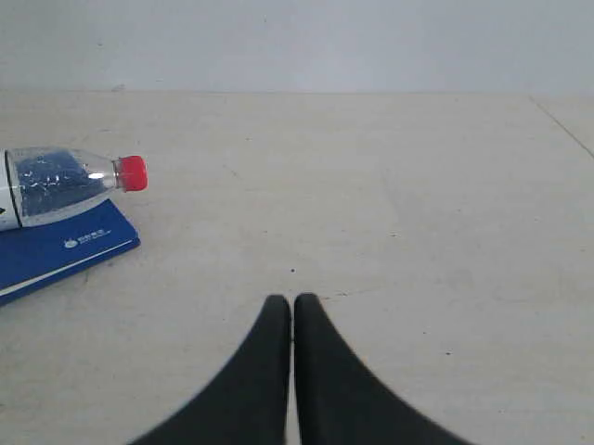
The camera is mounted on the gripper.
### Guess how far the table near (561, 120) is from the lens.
61.3 centimetres

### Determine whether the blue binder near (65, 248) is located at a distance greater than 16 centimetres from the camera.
yes

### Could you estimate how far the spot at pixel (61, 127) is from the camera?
57.1 centimetres

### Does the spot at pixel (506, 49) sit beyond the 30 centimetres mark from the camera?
yes

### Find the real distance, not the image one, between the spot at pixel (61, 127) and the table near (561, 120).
64.3 centimetres

